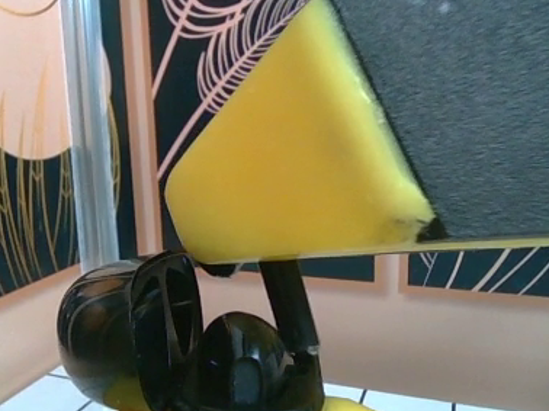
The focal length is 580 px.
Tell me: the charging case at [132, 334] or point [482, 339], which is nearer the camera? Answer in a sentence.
Comparing the charging case at [132, 334] and point [482, 339], the smaller distance from the camera belongs to the charging case at [132, 334].

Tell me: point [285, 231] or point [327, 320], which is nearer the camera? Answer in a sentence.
Comparing point [285, 231] and point [327, 320], the smaller distance from the camera belongs to point [285, 231].

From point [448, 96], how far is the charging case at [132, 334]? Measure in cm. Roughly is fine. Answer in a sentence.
A straight line from point [448, 96] to the charging case at [132, 334] would be 5 cm long.

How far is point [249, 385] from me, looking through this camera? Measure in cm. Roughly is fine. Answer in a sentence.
The range from the camera to point [249, 385] is 7 cm.

